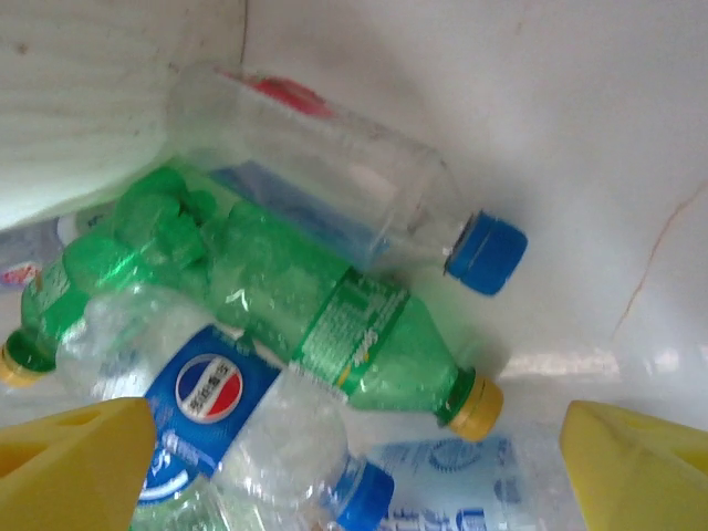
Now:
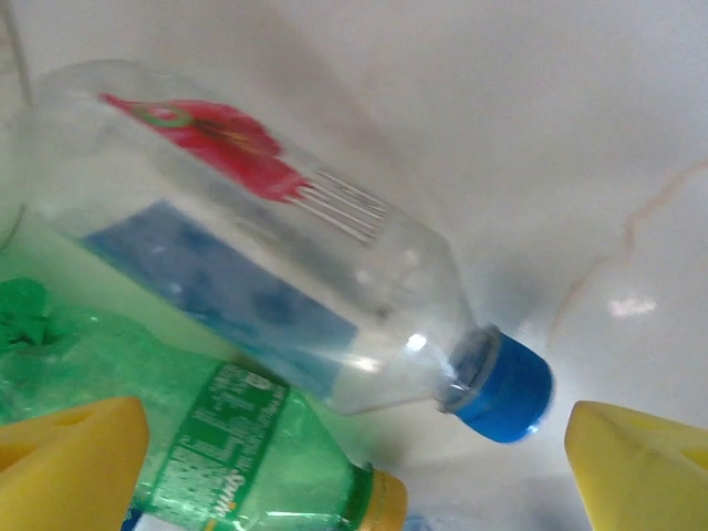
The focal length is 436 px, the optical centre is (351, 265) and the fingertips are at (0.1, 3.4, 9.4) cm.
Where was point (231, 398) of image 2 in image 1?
[370, 280]
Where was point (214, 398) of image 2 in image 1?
[357, 276]
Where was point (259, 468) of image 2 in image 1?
[388, 334]
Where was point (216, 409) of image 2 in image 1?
[359, 284]
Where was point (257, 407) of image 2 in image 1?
[389, 291]
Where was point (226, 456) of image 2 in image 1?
[366, 317]
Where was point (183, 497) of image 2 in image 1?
[327, 345]
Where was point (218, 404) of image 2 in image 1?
[360, 280]
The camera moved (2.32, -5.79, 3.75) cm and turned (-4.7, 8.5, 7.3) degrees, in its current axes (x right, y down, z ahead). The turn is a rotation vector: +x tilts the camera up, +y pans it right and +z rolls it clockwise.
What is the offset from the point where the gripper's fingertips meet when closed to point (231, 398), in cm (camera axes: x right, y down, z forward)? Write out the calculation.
Same point in image 1: (370, 280)
Lens distortion: small
Corrected for the turn = (370, 280) rotated by (4.7, -8.5, -7.3) degrees = (305, 246)
Disparity in y = 246 - 398 = -152 px
Pixels from centre = 246 - 265 = -19 px
Depth = (focal length × move down - pixels from centre × move ahead) / disparity = (436 × (-5.79) - (-19) × 3.75) / (-152) = (-2524.44 - (-71.25)) / (-152) = -2453.19 / (-152) = 16.1 cm
Right of the camera = (x - centre x) × depth / focal length = (231 - 351) × 16.1 / 436 = -4.4 cm
Down from the camera = (y - centre y) × depth / focal length = (398 - 265) × 16.1 / 436 = 4.9 cm
From the fingertips = (right, down, depth) - fingertips = (-4.4, 4.9, 16.1) - (0.1, 3.4, 9.4) = (-4.5, 1.5, 6.7) cm
Is that point where the fingertips would close? no
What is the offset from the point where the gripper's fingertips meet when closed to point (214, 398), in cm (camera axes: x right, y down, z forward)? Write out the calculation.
Same point in image 1: (357, 276)
Lens distortion: small
Corrected for the turn = (357, 276) rotated by (4.7, -8.5, -7.3) degrees = (291, 243)
Disparity in y = 243 - 398 = -155 px
Pixels from centre = 243 - 265 = -22 px
Depth = (focal length × move down - pixels from centre × move ahead) / disparity = (436 × (-5.79) - (-22) × 3.75) / (-155) = (-2524.44 - (-82.5)) / (-155) = -2441.94 / (-155) = 15.8 cm
Right of the camera = (x - centre x) × depth / focal length = (214 - 351) × 15.8 / 436 = -5.0 cm
Down from the camera = (y - centre y) × depth / focal length = (398 - 265) × 15.8 / 436 = 4.8 cm
From the fingertips = (right, down, depth) - fingertips = (-5.0, 4.8, 15.8) - (0.1, 3.4, 9.4) = (-5.1, 1.4, 6.4) cm
Is that point where the fingertips would close? no
